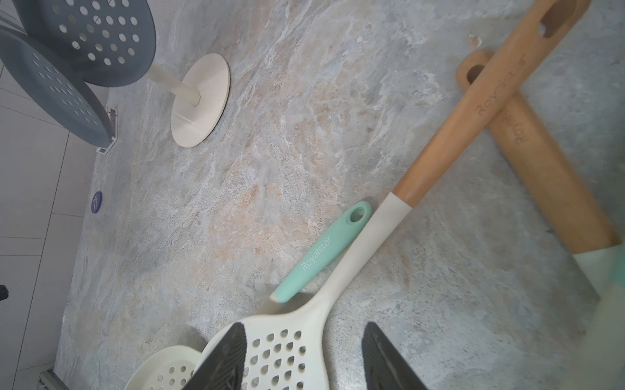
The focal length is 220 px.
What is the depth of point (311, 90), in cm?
23.2
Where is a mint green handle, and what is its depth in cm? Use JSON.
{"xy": [341, 233], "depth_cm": 18.7}
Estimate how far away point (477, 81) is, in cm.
12.7
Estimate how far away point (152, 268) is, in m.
0.343
